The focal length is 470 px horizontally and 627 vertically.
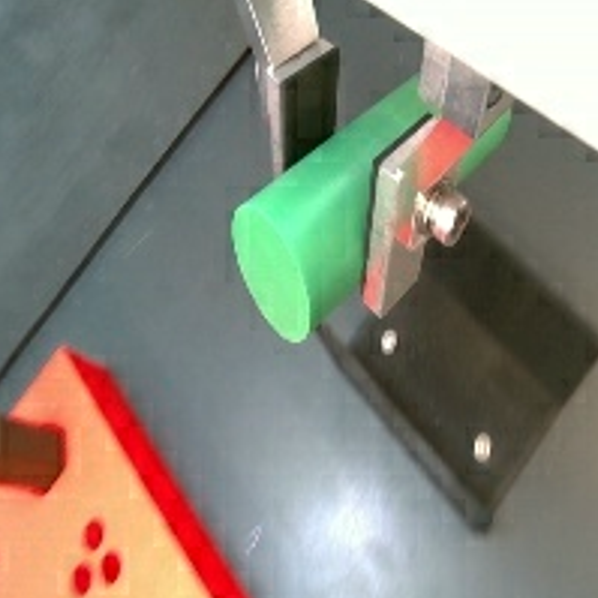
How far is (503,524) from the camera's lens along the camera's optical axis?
0.270m

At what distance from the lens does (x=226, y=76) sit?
421 millimetres

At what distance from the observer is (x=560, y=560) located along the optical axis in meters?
0.257

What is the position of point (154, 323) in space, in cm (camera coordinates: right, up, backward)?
(-11.4, -1.5, -37.5)

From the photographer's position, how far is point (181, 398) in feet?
1.151

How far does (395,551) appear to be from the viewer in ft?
0.927

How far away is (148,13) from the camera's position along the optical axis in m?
0.384

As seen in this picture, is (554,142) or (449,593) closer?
(449,593)

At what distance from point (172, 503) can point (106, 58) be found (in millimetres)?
263

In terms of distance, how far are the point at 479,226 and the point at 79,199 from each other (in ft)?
1.020

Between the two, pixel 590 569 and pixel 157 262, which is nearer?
pixel 590 569

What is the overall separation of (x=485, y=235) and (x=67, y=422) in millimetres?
283

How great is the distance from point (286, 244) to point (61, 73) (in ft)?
1.072

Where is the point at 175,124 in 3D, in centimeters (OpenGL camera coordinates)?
(-10.4, 11.0, -40.6)

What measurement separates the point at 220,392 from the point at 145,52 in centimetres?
21.5

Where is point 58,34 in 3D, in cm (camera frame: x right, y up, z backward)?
(-18.2, 15.0, -36.8)

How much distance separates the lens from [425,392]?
11.64 inches

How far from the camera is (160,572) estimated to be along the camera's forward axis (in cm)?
26.8

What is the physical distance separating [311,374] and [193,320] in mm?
101

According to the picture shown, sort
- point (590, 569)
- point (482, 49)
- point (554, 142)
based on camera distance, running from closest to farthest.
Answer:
point (482, 49) → point (590, 569) → point (554, 142)

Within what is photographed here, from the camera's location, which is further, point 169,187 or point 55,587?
point 169,187

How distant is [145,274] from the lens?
38.9cm

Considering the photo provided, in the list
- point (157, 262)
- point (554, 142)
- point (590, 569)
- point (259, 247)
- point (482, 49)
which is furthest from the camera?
point (157, 262)
